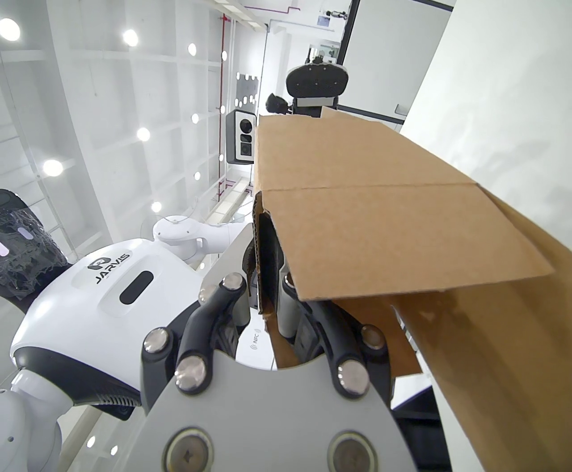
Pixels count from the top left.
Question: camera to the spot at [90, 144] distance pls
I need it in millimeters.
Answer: Roughly 3231 millimeters

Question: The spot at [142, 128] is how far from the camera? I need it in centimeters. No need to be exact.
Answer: Roughly 412 centimeters

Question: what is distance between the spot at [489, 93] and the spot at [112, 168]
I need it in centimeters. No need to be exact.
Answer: Roughly 487 centimeters

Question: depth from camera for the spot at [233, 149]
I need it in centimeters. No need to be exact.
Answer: Roughly 28 centimeters

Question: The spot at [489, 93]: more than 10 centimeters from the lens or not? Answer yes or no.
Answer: Yes

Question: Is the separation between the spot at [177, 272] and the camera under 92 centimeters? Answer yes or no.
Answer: Yes

